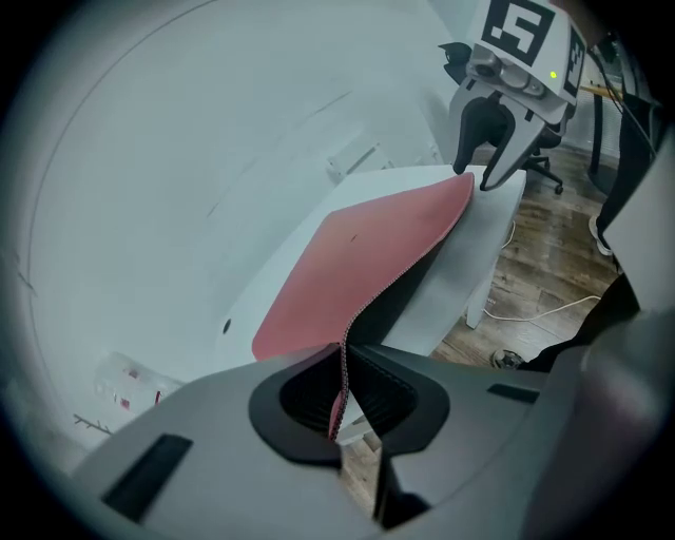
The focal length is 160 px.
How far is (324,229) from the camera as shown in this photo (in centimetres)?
42.8

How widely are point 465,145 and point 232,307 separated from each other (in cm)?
79.9

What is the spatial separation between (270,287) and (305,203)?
1.586 feet

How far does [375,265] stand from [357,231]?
0.365 ft

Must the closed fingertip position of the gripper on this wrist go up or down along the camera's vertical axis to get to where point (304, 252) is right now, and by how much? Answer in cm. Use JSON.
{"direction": "up", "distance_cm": 9.4}

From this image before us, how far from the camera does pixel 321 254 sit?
345 mm

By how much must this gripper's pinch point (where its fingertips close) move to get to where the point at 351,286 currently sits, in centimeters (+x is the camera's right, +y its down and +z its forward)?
(1.1, -2.6, 11.9)

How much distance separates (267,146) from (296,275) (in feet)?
2.057

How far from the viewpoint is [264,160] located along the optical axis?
0.583 metres

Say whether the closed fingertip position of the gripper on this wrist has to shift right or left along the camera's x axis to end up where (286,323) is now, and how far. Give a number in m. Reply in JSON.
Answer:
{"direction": "left", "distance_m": 0.105}

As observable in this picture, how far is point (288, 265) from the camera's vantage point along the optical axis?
45.0 cm

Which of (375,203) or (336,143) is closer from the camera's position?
(375,203)

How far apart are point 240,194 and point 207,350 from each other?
86.7 cm

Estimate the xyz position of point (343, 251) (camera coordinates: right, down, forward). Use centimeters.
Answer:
(0.9, -3.0, 29.5)

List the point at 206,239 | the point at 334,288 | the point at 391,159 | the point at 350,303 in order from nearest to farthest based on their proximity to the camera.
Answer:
the point at 350,303 → the point at 334,288 → the point at 206,239 → the point at 391,159

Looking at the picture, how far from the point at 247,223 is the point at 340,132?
0.661 metres

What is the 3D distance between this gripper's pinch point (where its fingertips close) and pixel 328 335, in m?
0.101

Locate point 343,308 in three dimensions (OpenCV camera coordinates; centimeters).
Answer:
(0.7, 5.6, 21.4)

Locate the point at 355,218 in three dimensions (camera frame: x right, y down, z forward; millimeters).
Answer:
(40, -111, 350)

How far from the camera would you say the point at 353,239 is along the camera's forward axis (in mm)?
296

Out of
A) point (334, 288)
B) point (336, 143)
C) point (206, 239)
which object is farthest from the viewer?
point (336, 143)

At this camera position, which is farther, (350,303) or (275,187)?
(275,187)

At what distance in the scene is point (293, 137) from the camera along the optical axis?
600 millimetres

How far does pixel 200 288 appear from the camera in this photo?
611 mm

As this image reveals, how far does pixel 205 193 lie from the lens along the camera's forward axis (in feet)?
1.667

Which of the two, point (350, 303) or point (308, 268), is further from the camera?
point (308, 268)

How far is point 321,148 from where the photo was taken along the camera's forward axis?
2.223 feet
